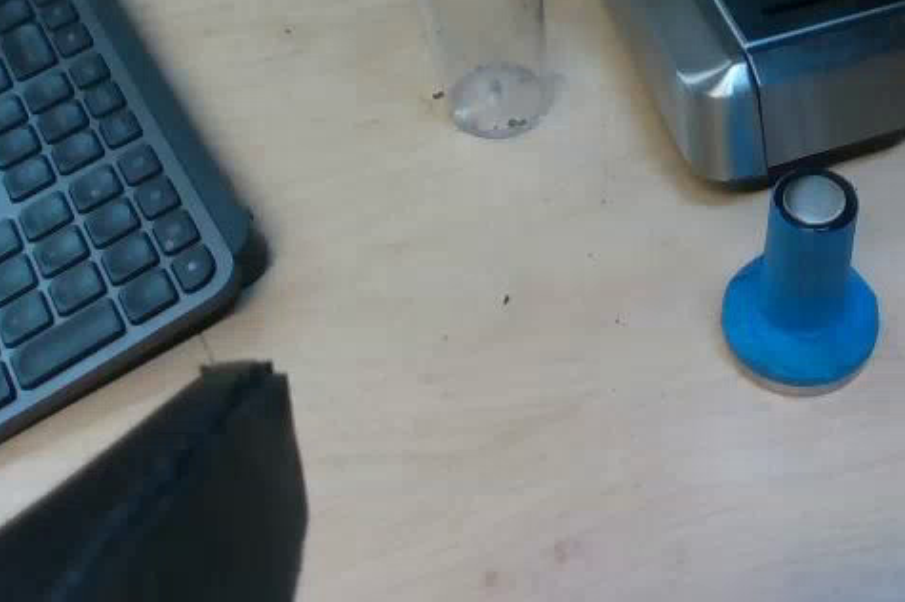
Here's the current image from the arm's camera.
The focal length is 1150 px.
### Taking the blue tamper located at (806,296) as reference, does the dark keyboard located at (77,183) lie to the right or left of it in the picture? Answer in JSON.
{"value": "left"}

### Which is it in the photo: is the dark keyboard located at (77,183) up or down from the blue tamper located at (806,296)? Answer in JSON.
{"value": "up"}

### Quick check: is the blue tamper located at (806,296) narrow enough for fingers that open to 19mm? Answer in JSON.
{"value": false}

